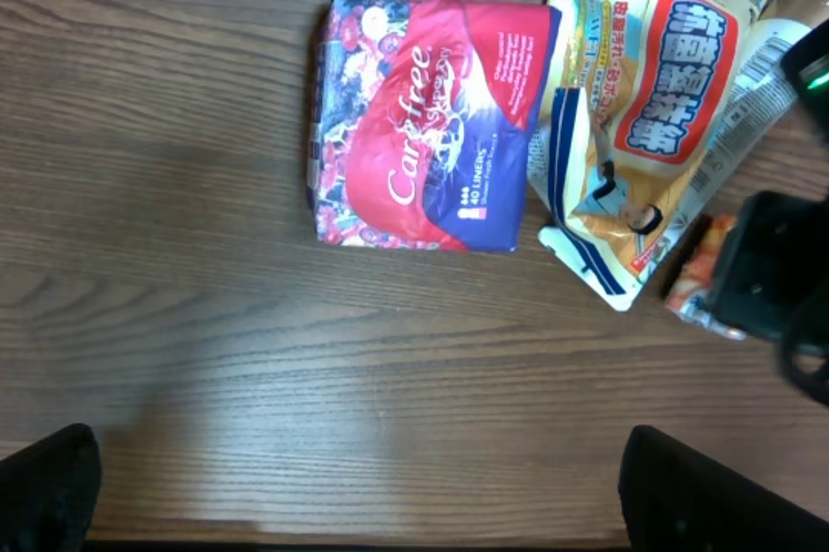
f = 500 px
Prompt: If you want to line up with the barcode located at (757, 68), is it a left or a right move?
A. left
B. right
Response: B

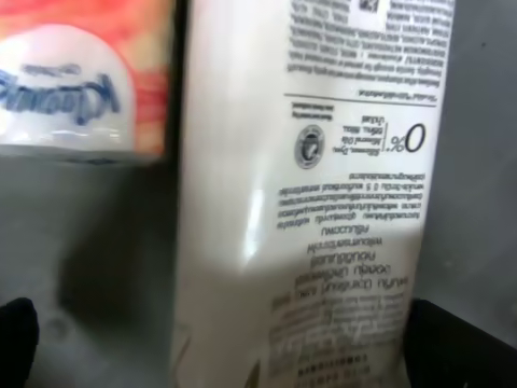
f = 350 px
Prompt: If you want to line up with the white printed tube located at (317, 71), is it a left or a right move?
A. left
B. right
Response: B

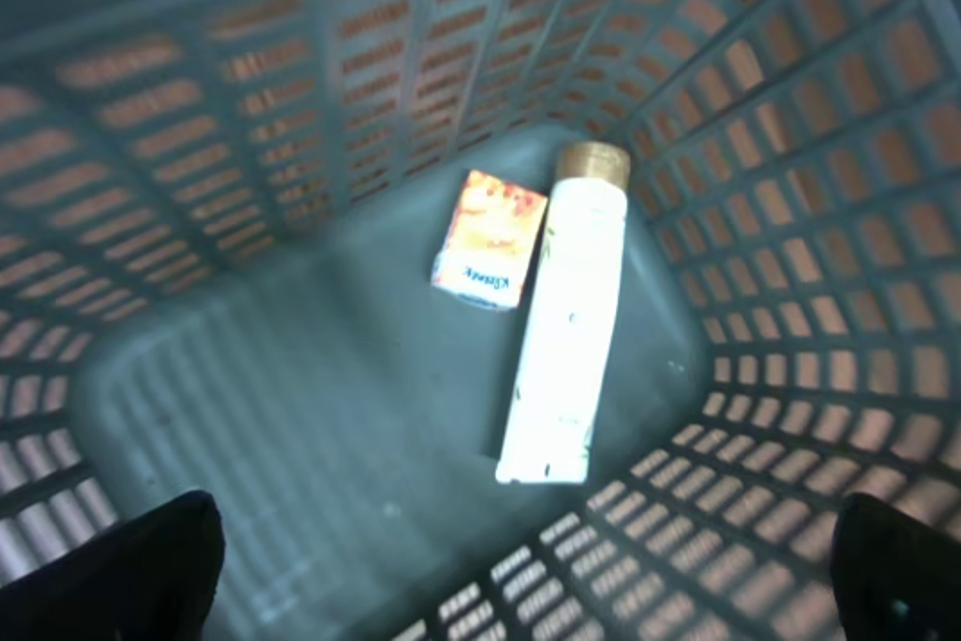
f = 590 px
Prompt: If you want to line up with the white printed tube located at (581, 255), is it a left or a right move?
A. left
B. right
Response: B

